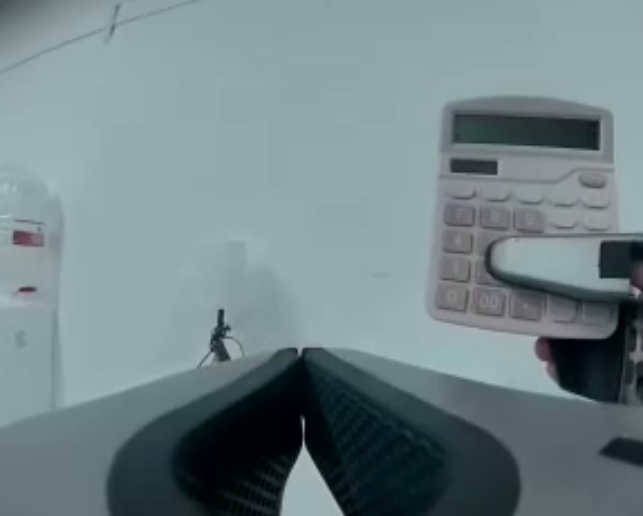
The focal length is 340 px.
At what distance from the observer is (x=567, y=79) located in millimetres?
819

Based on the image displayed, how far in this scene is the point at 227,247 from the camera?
2.805 feet

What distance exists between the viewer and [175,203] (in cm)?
108.2

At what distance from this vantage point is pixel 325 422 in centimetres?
10.4

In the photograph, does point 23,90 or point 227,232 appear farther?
point 23,90

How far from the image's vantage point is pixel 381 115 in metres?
0.94

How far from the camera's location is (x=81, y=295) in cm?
115.7

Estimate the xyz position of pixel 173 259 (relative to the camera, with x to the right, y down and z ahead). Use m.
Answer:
(-0.491, 0.015, 1.072)

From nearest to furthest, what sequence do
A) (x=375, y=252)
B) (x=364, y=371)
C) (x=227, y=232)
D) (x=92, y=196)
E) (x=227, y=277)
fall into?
(x=364, y=371)
(x=227, y=277)
(x=375, y=252)
(x=227, y=232)
(x=92, y=196)

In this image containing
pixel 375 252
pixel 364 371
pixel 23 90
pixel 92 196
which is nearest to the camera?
pixel 364 371

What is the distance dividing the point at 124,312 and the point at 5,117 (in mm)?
1540

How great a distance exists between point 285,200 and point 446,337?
592 mm

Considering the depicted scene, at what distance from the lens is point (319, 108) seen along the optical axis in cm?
98.7

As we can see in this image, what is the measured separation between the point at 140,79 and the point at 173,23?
11.67 inches

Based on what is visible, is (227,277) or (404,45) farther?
(404,45)

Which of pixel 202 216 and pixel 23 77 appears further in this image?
pixel 23 77

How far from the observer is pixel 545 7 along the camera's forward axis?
2.730ft

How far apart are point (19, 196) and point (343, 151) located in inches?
49.96

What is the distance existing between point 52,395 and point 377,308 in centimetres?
134.7

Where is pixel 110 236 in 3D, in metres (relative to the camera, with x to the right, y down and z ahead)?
(-0.792, -0.057, 1.140)

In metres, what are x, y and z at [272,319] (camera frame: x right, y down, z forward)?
(-0.141, 0.182, 0.988)

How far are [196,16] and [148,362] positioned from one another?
1372 mm

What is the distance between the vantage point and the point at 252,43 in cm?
105.6
